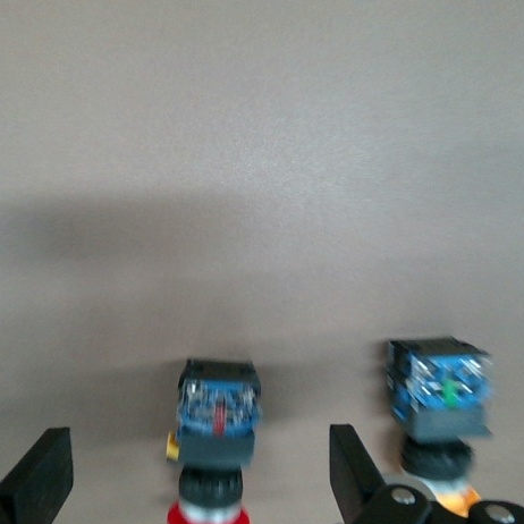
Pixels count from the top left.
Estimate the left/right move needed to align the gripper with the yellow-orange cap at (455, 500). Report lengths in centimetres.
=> 11.3 cm to the right.
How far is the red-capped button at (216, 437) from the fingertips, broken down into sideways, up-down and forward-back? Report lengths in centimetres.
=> 0.5 cm to the right, 1.1 cm down and 2.0 cm forward.
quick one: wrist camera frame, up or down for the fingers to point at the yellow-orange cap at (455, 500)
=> Down.
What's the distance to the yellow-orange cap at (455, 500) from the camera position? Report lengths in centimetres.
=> 19.6 cm.
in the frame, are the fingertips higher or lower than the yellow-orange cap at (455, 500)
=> Higher.
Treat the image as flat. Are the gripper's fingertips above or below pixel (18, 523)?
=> Above.
